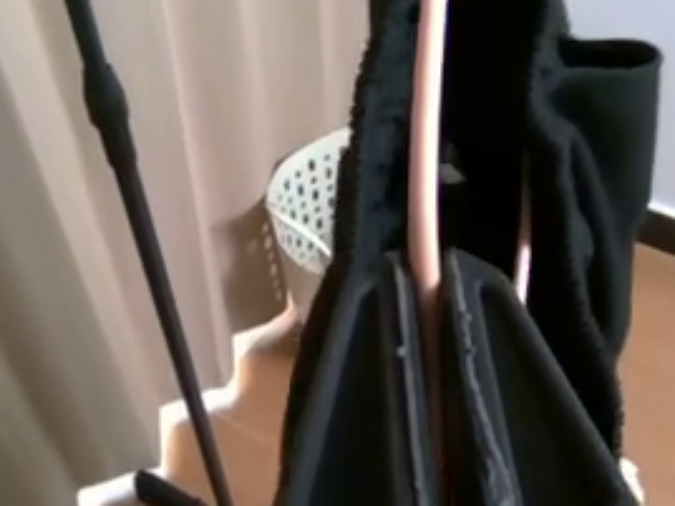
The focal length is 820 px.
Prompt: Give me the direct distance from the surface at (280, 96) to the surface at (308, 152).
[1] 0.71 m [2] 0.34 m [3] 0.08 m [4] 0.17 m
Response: [4]

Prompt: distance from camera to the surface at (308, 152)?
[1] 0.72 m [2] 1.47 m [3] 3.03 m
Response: [2]

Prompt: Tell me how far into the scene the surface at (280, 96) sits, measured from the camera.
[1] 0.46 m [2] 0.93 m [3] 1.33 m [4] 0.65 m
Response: [3]

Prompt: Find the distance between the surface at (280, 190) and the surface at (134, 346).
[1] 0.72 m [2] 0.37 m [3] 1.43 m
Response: [2]

